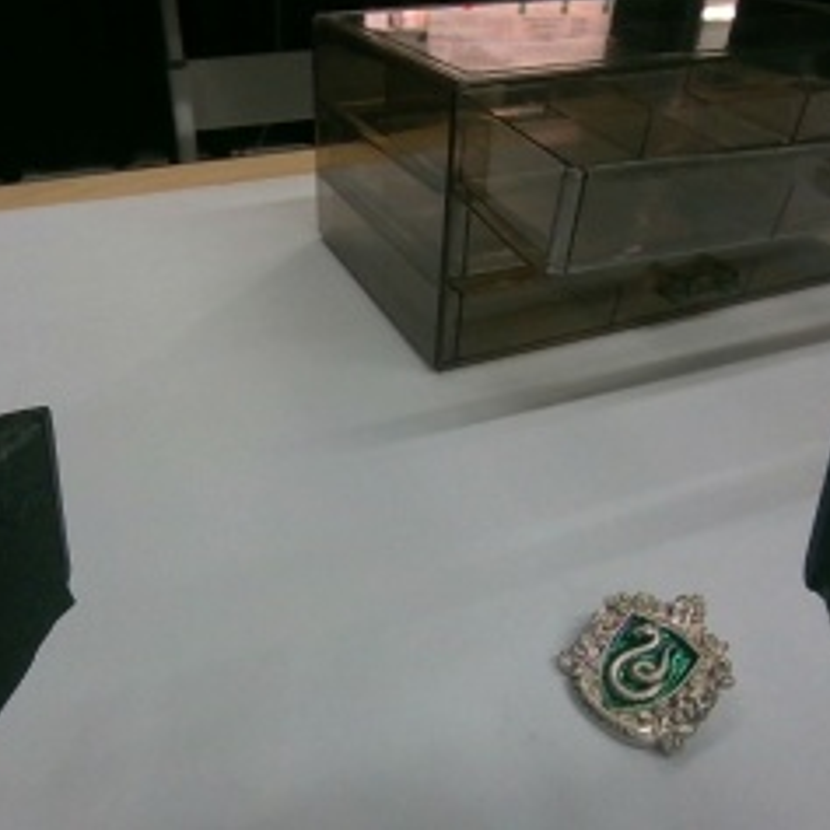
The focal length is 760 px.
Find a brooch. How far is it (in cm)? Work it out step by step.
Pixel: (646, 667)
Opposite edges: (597, 720), (701, 616)
Size in the image = sqrt((701 - 597)**2 + (720 - 616)**2) = 147 px
Real size ~ 3.5 cm
Distance = focal length * real size / size in the image = 760 * 3.5 / 147 = 18.1 cm
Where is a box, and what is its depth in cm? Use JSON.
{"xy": [604, 183], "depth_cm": 19.2}
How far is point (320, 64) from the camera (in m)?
0.33
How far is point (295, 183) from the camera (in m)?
0.44
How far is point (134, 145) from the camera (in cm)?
179.4
